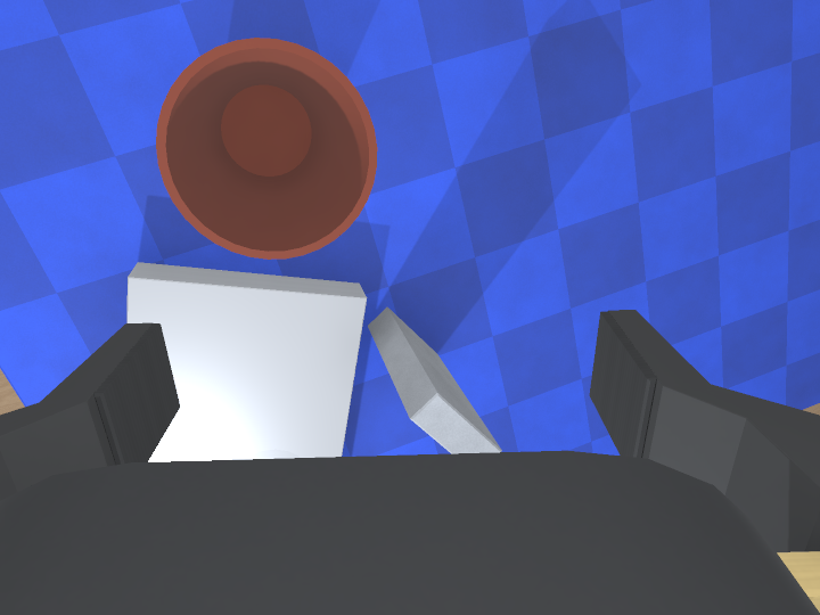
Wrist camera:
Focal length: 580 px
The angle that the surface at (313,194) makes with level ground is 84 degrees.
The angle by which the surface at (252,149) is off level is 0 degrees.
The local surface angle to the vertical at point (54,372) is 90 degrees.
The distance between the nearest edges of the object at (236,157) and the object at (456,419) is 8.4cm.
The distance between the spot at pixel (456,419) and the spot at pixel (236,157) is 17.2cm.
